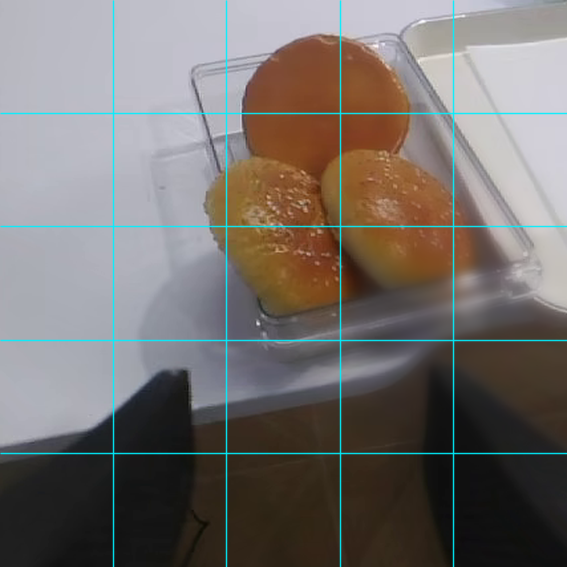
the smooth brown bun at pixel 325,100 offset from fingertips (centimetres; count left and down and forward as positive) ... [-1, -4, 21]
